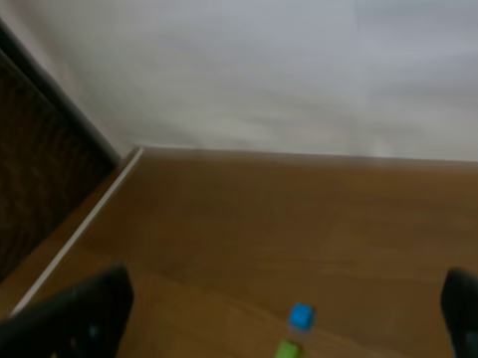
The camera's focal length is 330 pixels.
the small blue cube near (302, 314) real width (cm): 4
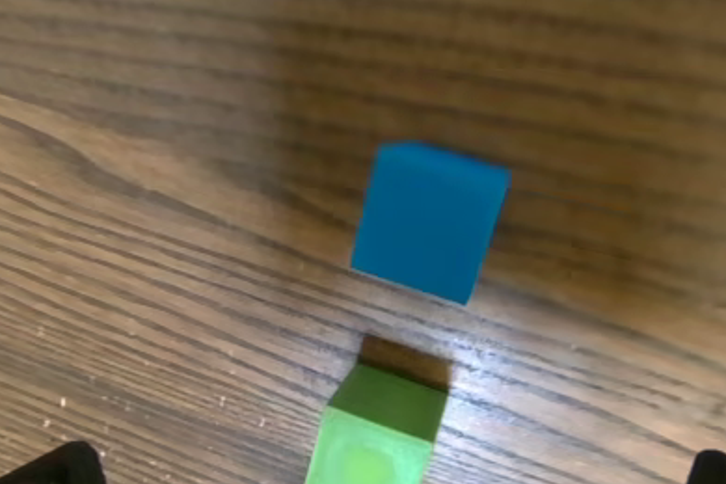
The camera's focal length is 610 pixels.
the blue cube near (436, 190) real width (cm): 3
